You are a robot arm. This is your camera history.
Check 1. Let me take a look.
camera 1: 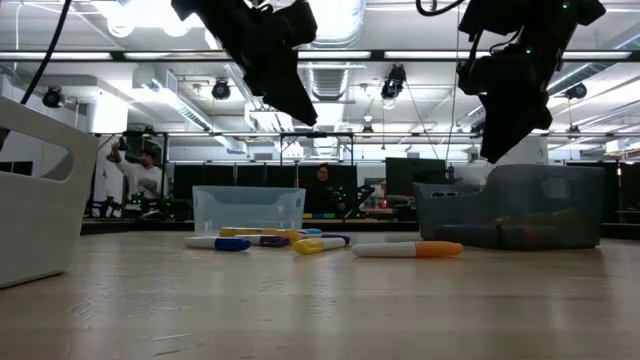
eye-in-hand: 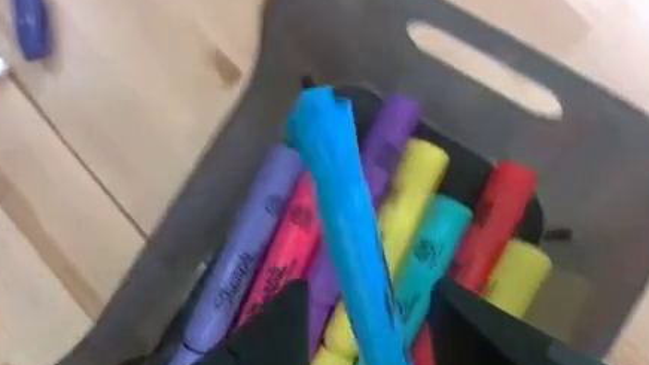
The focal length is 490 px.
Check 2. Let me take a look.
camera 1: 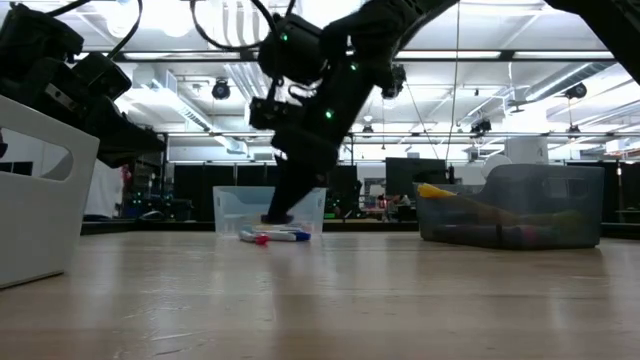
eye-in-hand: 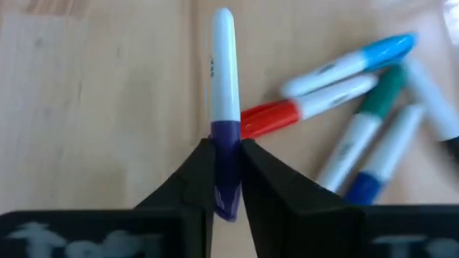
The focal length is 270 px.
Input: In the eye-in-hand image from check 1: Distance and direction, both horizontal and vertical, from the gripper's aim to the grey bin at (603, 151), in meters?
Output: 0.078 m to the right, 0.022 m up
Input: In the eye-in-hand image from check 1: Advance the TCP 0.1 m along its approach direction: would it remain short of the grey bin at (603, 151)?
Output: No
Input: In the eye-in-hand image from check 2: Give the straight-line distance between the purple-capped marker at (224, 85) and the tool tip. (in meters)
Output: 0.028 m
